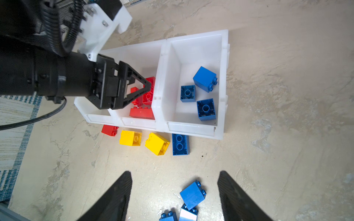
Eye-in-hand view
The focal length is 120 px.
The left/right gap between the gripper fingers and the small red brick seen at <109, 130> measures 18 cm to the left.
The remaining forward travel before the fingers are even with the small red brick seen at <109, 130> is 22 cm.
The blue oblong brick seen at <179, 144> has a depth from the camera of 27 cm.
